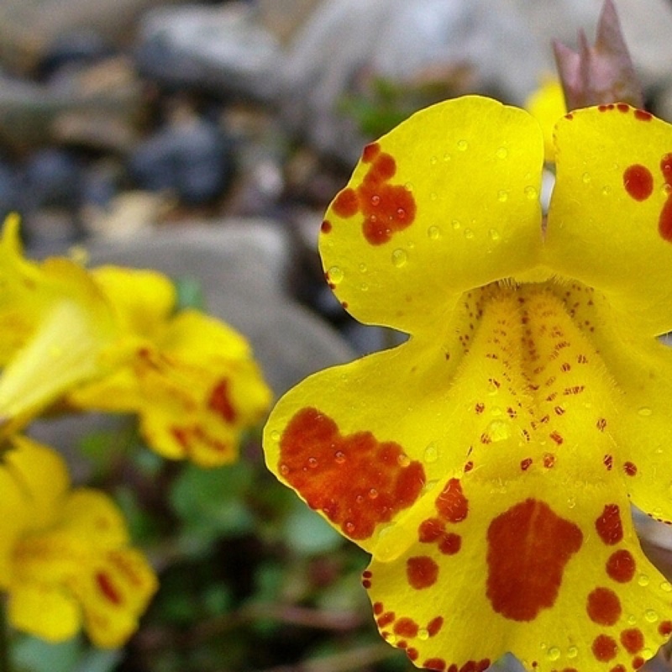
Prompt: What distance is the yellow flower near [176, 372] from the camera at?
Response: 0.18 m.

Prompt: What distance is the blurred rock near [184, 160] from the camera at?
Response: 0.49 m.

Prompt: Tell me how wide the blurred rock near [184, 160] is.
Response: 0.03 m.

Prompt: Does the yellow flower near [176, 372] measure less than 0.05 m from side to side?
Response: Yes.

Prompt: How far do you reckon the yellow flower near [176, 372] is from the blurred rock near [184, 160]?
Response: 0.32 m.

